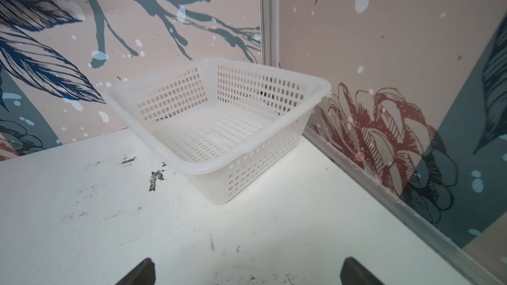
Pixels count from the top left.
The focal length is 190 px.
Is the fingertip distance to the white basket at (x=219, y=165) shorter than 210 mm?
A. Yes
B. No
A
